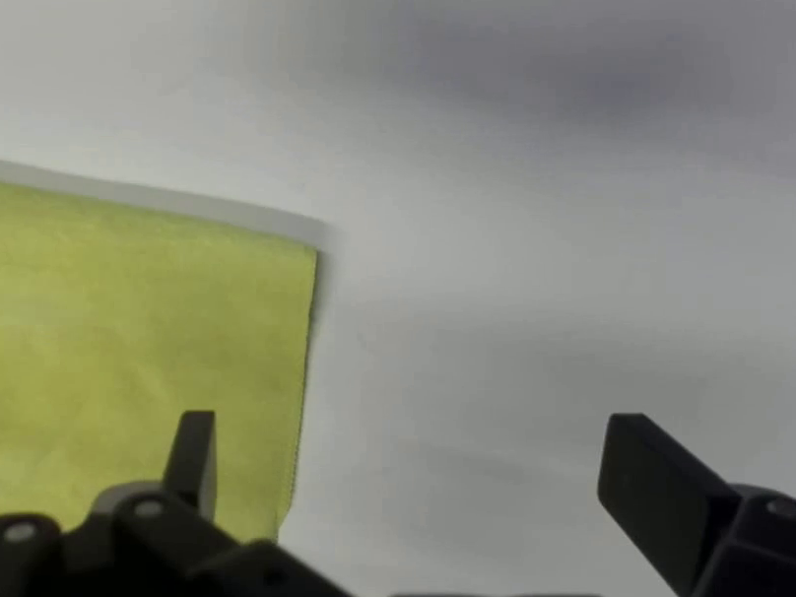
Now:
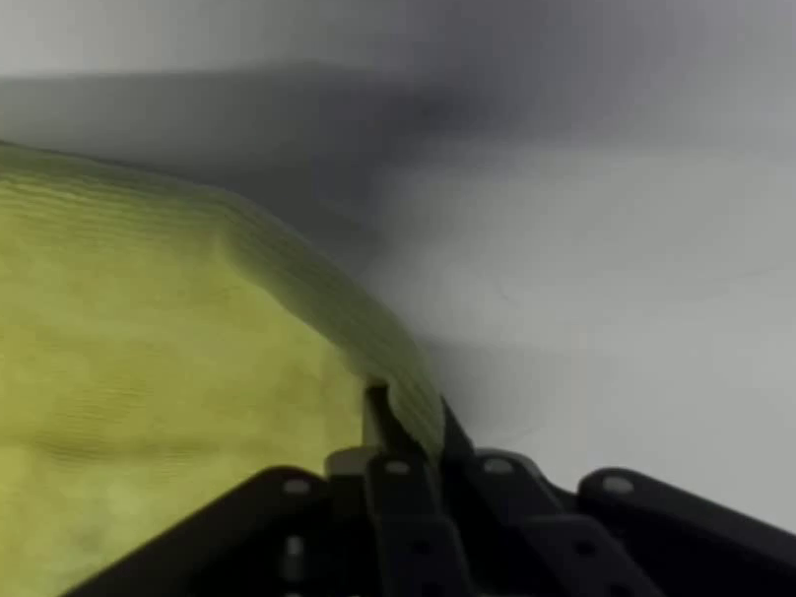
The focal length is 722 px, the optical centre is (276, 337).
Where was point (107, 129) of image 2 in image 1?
[87, 166]
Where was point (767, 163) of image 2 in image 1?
[584, 256]
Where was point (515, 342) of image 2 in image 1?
[380, 376]
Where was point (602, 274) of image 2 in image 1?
[450, 329]
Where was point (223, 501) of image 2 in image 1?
on the gripper
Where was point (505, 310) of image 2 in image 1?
[371, 347]
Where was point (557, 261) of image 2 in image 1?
[412, 312]
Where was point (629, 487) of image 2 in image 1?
on the gripper
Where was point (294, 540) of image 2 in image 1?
on the gripper
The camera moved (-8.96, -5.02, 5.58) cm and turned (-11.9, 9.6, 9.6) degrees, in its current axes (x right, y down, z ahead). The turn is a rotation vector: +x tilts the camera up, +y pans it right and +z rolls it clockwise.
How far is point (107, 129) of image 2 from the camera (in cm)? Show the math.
In image 1: (87, 166)
Lens distortion: small
With the camera's turn undone = (87, 166) rotated by (11.9, -9.6, -9.6) degrees = (-113, 31)
Disparity in x = -113 - 107 = -220 px
Pixels from centre = -113 - 276 = -389 px
Depth = (focal length * move right - pixels from centre * move ahead) / disparity = (722 * (-8.96) - (-389) * 5.58) / (-220) = (-6469.12 - (-2170.62)) / (-220) = -4298.5 / (-220) = 19.5 cm
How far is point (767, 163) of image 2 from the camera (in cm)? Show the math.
In image 1: (584, 256)
Lens distortion: small
With the camera's turn undone = (584, 256) rotated by (11.9, -9.6, -9.6) degrees = (432, 66)
Disparity in x = 432 - 767 = -335 px
Pixels from centre = 432 - 276 = 156 px
Depth = (focal length * move right - pixels from centre * move ahead) / disparity = (722 * (-8.96) - 156 * 5.58) / (-335) = (-6469.12 - 870.48) / (-335) = -7339.6 / (-335) = 21.9 cm
